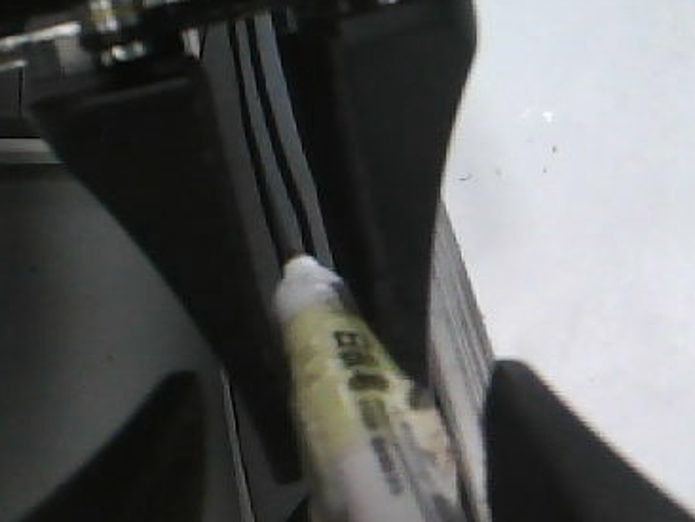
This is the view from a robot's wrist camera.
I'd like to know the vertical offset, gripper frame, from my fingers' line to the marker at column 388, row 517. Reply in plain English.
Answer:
For the arm to point straight at the marker at column 388, row 517, its up/down shift in the gripper's own frame is 0.003 meters down.
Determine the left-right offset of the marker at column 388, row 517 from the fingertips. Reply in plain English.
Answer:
For the fingers to line up with the marker at column 388, row 517, the hand should shift 0.003 meters right.
